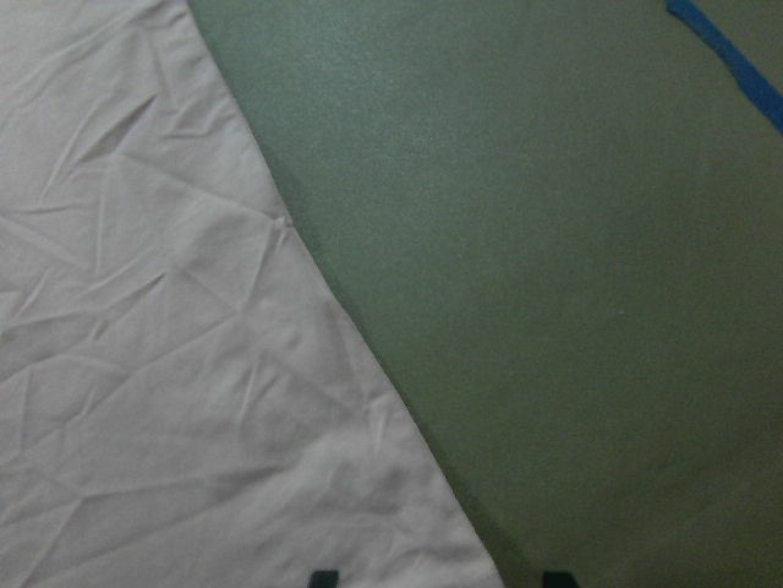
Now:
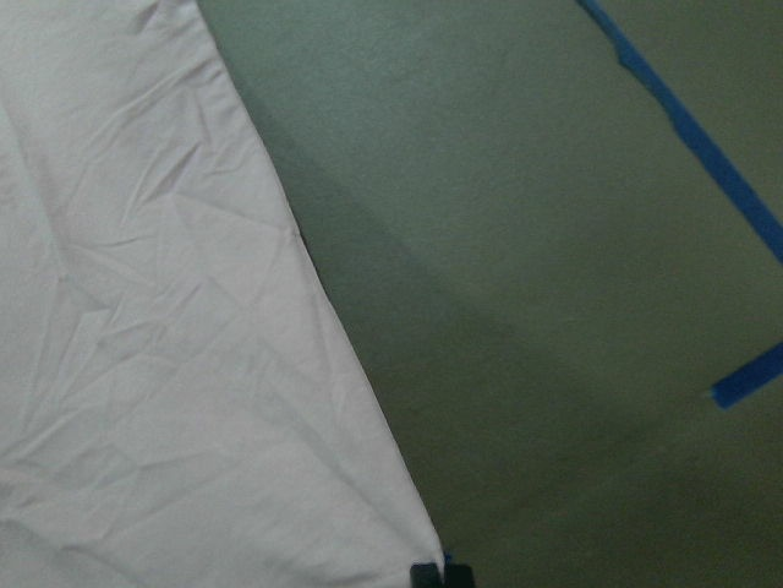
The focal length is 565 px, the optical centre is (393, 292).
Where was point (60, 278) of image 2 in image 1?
out of view
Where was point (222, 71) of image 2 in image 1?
[185, 13]
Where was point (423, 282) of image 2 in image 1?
[430, 264]
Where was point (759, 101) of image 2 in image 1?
out of view
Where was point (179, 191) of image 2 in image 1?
[122, 149]
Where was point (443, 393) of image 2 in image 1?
[455, 407]
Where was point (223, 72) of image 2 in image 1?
[186, 15]
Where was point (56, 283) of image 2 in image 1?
out of view
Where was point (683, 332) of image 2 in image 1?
[763, 331]
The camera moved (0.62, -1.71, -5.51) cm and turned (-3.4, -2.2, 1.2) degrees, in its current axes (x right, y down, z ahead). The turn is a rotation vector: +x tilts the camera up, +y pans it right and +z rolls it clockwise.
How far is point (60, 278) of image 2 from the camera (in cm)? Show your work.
Same point in image 1: out of view, so can't triangulate
Depth ≈ 27.0 cm
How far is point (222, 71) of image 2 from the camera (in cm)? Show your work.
Same point in image 1: (185, 13)
Lens distortion: small
Corrected for the turn = (185, 13) rotated by (3.4, 2.2, -1.2) degrees = (197, -21)
Disparity in y = -21 - 71 = -92 px
Pixels from centre = -21 - 292 = -313 px
Depth = (focal length * move down - pixels from centre * move ahead) / disparity = (565 * (-1.71) - (-313) * (-5.51)) / (-92) = (-966.15 - 1724.63) / (-92) = -2690.78 / (-92) = 29.2 cm
